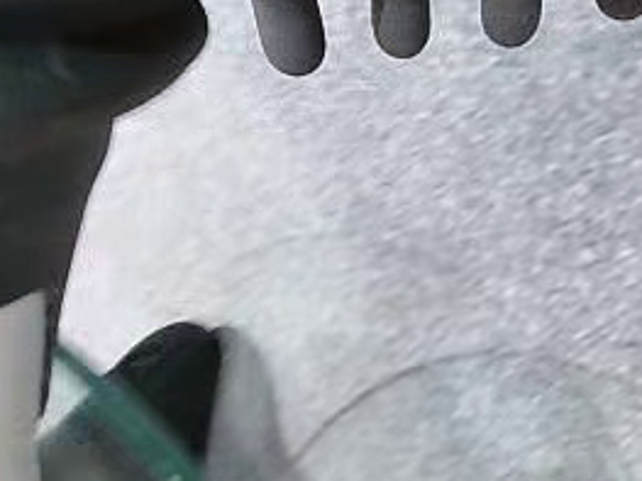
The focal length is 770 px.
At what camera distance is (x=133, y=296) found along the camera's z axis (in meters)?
0.824

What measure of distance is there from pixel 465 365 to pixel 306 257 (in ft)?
0.571

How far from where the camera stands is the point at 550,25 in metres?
0.571

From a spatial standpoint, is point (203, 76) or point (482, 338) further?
point (203, 76)

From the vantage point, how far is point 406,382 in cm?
68.4

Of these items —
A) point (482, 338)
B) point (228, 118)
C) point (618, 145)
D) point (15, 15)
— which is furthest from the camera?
point (228, 118)

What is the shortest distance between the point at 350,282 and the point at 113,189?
10.83 inches

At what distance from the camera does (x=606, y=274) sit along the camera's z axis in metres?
0.580

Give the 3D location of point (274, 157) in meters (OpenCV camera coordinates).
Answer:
(-0.040, -0.075, 0.714)

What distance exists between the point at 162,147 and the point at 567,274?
40.7 cm

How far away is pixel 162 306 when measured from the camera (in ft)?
2.649

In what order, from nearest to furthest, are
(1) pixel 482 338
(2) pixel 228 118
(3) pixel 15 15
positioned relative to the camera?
(3) pixel 15 15, (1) pixel 482 338, (2) pixel 228 118

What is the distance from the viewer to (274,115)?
2.316ft

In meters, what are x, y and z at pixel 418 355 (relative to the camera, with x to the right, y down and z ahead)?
(0.086, 0.101, 0.674)

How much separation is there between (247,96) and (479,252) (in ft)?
0.842

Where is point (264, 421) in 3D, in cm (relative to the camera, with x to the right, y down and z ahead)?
(-5.1, 17.3, 76.9)

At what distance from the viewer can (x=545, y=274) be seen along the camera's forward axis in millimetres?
604

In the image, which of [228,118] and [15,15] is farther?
[228,118]

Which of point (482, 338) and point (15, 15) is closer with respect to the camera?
point (15, 15)

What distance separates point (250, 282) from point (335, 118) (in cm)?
18.1

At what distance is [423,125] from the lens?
2.084 ft

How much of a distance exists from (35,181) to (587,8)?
57.4 cm

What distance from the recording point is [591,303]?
23.20 inches
